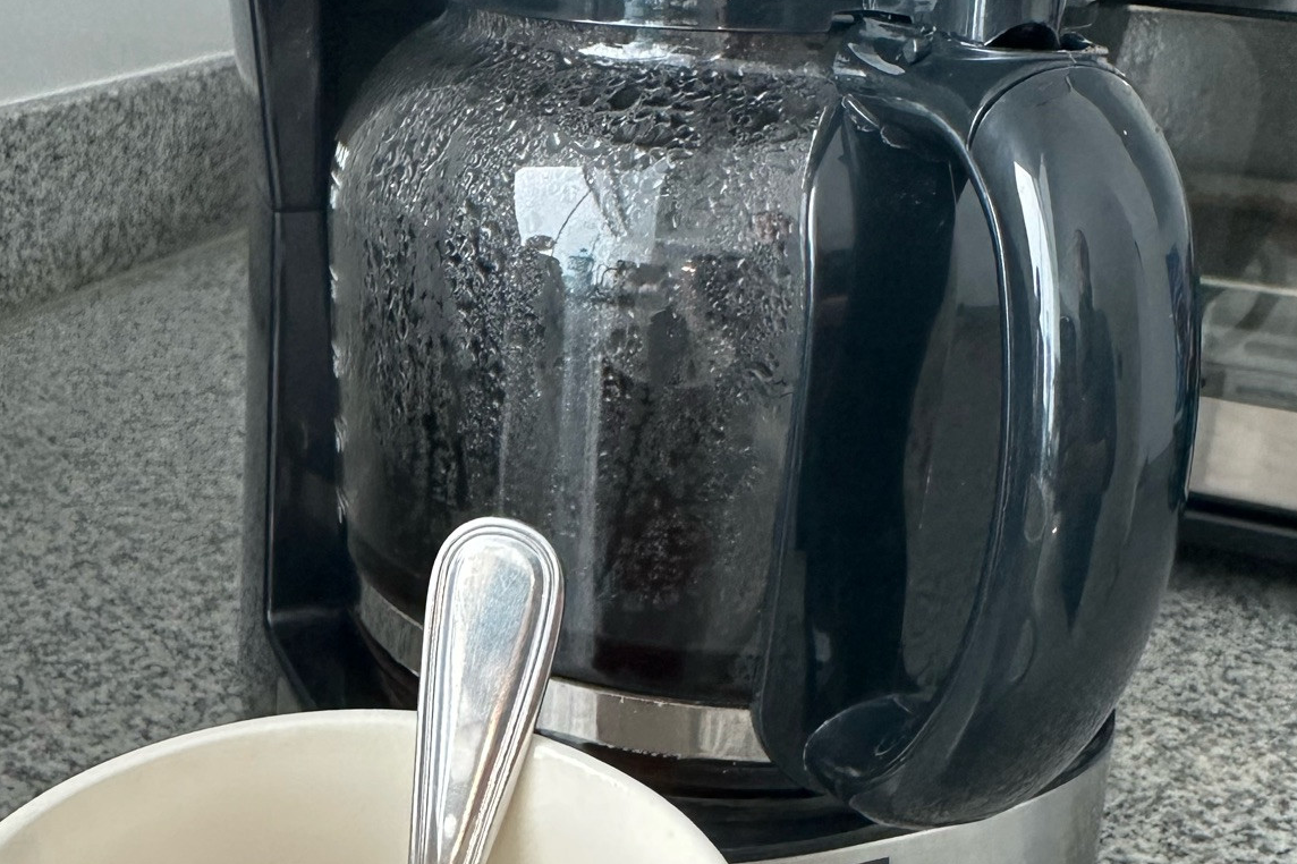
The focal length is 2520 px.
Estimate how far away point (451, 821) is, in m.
0.334
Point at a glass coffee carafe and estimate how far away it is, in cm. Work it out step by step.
Position in the image: (779, 347)
Edges: (384, 61), (1146, 619)
Span in the image = √((1146 - 384)² + (619 - 61)²) = 944 px
True span ≈ 14.6 cm
Depth = focal length × true span / span in the image = 2520 × 14.6 / 944 = 39.0 cm
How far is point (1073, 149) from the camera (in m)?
0.335
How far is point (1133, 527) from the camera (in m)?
0.352
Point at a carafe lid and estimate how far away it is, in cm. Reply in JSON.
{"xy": [756, 2], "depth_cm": 38.4}
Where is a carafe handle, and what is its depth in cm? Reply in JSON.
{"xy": [978, 426], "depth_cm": 36.3}
